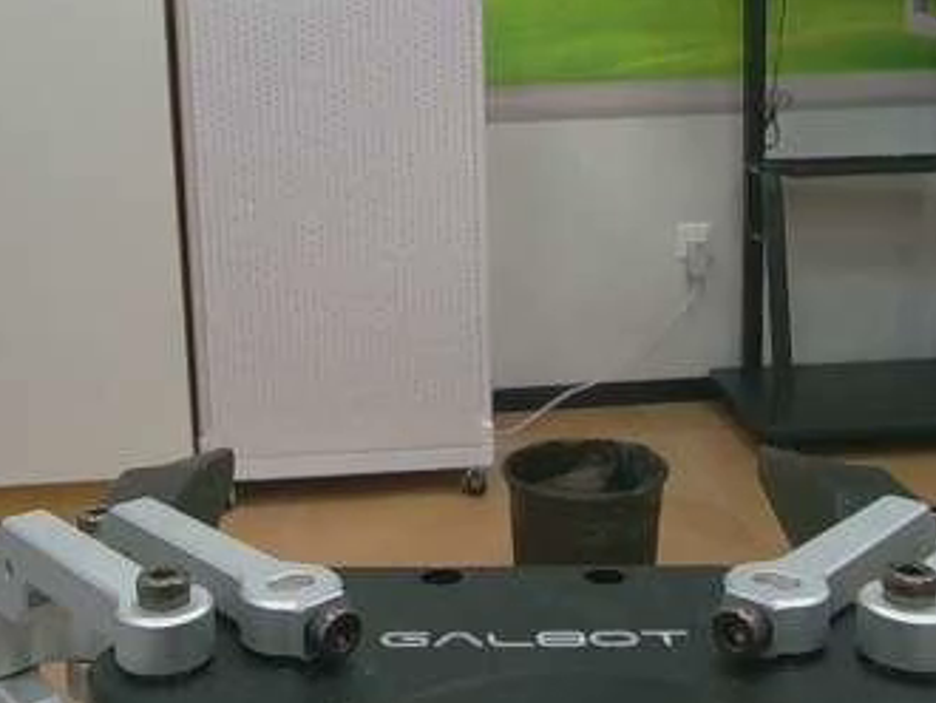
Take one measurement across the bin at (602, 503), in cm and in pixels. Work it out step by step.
Physical size ≈ 19.6 cm
Edges: (511, 503), (659, 503)
Size in the image = 659 - 511 = 148 px
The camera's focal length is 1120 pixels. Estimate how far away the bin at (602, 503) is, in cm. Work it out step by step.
Depth = focal length * physical size / size in the image = 1120 * 19.6 / 148 = 148.3 cm
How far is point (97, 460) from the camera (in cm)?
206.1
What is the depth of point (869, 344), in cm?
270.9
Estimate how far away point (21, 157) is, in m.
1.971
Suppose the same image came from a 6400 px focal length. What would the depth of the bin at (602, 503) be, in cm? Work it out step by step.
Depth = focal length * physical size / size in the image = 6400 * 19.6 / 148 = 847.6 cm
